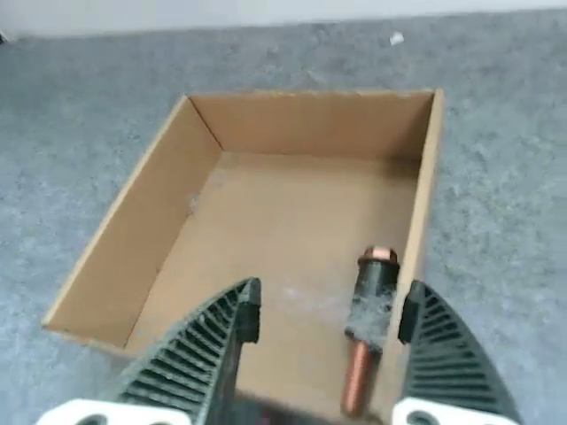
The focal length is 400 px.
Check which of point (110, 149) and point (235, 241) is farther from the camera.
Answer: I'd go with point (110, 149).
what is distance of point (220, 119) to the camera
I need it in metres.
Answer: Around 0.258 metres.
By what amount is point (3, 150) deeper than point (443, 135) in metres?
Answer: Roughly 0.139 metres farther from the camera.
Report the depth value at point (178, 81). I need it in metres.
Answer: It's 0.368 metres away.
